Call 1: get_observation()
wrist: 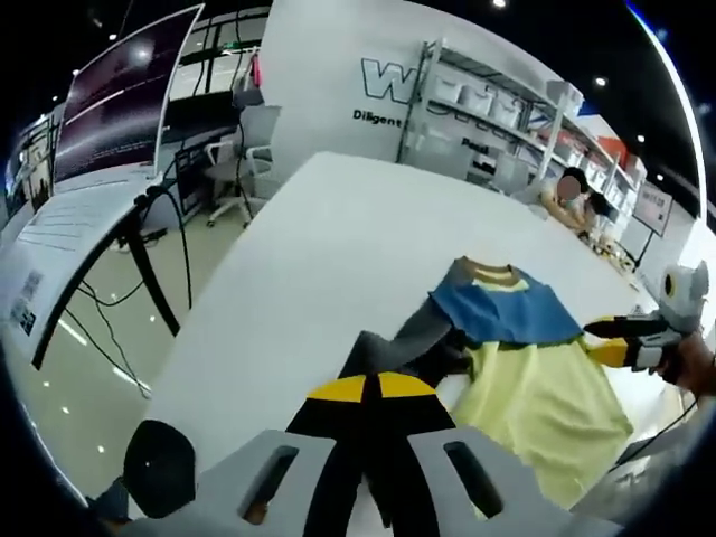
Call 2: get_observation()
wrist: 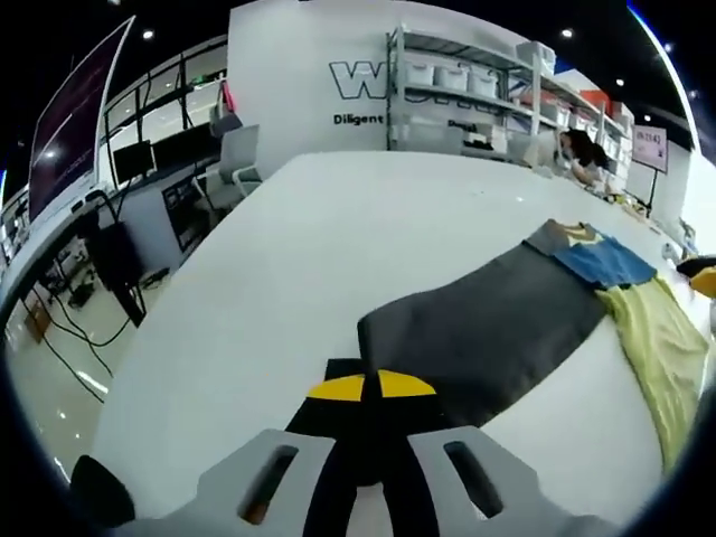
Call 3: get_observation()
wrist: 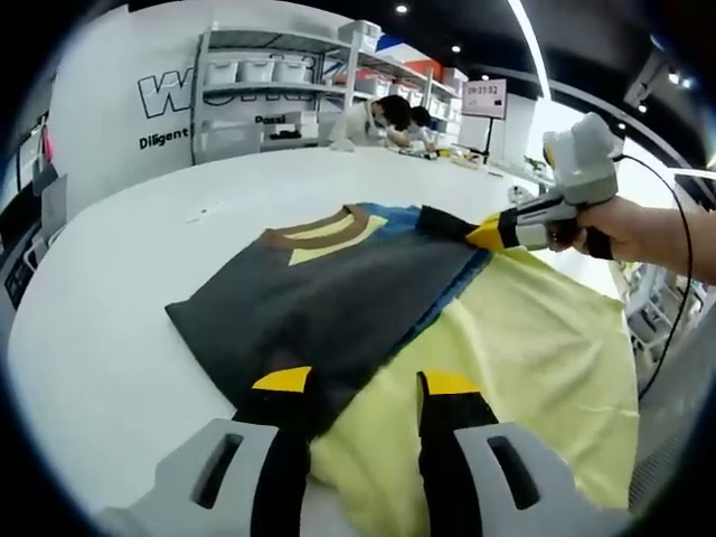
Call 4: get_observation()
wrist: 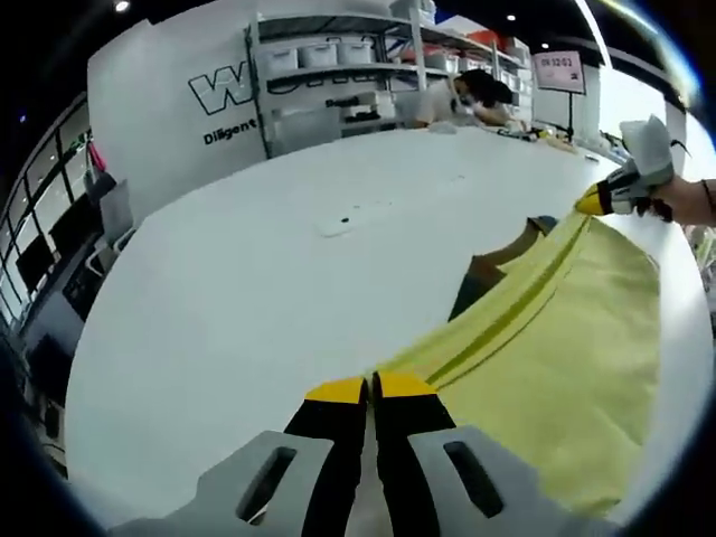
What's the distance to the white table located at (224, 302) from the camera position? 18.7 centimeters
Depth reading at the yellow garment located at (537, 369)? 10.1 centimeters
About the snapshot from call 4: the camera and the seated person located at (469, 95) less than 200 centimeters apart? yes
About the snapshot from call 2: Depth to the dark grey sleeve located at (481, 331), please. 14.6 centimeters
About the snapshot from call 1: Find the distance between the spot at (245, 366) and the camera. 18.7 centimeters
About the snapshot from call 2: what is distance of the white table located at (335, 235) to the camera 27.0 centimeters
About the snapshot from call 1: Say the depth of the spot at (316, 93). 196.9 centimeters
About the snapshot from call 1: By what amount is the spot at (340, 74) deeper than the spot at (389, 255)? 148.7 centimeters
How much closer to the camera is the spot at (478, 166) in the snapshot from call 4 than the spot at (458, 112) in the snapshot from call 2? 176.1 centimeters
